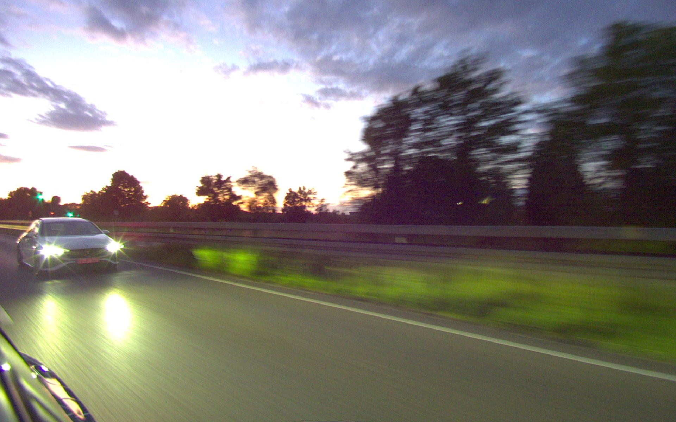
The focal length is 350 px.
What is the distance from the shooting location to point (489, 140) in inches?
716

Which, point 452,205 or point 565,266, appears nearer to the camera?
point 565,266

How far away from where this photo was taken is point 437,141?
65.3 ft

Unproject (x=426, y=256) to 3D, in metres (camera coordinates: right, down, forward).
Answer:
(1.86, 0.90, 6.98)

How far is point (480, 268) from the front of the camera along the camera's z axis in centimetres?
648

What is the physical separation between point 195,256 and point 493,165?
53.2 feet

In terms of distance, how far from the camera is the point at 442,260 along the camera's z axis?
6762 millimetres

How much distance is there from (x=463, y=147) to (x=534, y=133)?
12.5 feet

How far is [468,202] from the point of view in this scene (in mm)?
20505

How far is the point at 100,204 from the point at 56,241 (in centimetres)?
7087

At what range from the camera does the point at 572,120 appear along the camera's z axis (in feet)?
56.8

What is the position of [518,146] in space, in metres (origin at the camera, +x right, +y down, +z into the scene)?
(9.83, -3.25, 18.55)

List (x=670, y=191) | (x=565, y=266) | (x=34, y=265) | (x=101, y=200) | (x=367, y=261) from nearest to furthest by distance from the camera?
(x=565, y=266)
(x=367, y=261)
(x=34, y=265)
(x=670, y=191)
(x=101, y=200)

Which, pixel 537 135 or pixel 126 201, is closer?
pixel 537 135

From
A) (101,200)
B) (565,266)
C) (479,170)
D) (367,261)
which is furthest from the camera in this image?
(101,200)

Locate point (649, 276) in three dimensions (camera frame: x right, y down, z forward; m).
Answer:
(4.59, 0.93, 5.08)

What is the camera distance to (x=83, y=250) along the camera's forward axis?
10426 mm

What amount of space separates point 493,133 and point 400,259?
18.5 m

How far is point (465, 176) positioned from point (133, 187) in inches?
2865

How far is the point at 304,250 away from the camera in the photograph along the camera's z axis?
8706 millimetres

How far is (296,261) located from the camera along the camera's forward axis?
9616 mm

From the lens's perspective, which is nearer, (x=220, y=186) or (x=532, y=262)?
(x=532, y=262)

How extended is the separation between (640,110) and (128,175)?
83690mm
